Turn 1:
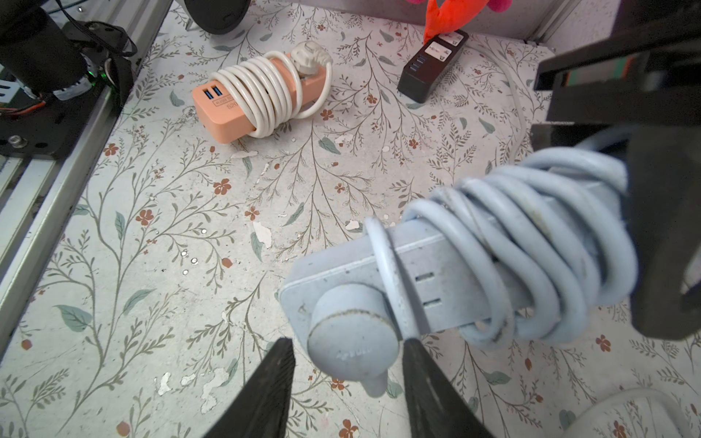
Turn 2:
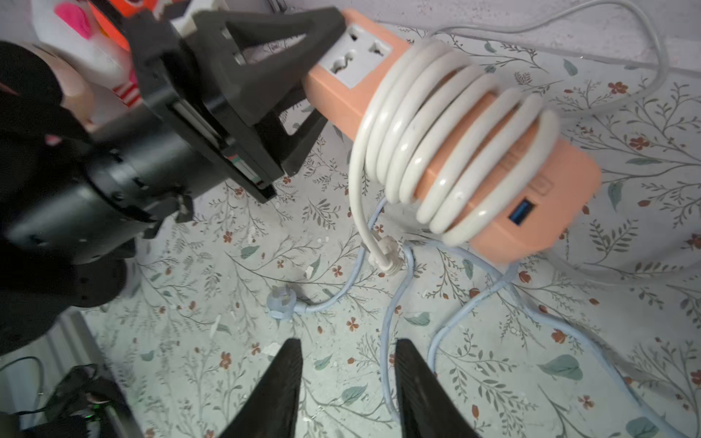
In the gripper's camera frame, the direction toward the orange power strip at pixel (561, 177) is up.
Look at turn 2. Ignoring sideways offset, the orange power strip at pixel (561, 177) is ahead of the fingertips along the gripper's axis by 4 cm.
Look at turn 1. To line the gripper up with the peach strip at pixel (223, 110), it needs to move 13 cm to the left.
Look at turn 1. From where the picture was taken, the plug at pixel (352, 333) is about 9 cm away.
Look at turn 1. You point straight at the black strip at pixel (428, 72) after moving 12 cm to the right and 10 cm up.
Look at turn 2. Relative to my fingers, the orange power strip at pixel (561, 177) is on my right.
